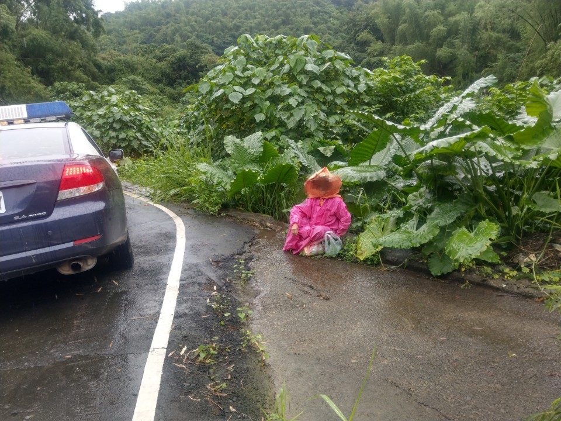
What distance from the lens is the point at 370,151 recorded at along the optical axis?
552cm

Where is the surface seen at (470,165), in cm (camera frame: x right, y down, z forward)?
(186, -44, 454)

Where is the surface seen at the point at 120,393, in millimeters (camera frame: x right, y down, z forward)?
(-926, 1055, 2680)

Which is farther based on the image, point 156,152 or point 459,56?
point 459,56

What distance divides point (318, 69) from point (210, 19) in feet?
182

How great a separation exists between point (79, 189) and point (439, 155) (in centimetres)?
318

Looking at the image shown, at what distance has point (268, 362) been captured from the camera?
3.02 m

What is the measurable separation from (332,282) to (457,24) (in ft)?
143

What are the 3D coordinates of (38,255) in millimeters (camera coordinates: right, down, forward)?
(-1835, 339, 3516)

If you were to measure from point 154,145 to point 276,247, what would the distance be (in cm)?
774

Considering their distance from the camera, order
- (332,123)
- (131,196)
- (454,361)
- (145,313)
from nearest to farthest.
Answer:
(454,361) → (145,313) → (332,123) → (131,196)

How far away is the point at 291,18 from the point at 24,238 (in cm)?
5415

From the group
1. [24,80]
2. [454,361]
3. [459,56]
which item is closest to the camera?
[454,361]

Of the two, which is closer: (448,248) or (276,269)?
(448,248)

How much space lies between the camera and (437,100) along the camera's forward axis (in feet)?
29.7

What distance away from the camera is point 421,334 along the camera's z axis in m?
3.40

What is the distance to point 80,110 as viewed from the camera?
579 inches

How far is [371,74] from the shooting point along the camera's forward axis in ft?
29.3

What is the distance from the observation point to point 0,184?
342 centimetres

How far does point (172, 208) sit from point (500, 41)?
3807 centimetres

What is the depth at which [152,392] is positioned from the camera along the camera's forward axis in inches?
105

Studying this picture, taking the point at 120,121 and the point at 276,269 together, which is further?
the point at 120,121

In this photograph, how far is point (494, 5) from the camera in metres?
35.0
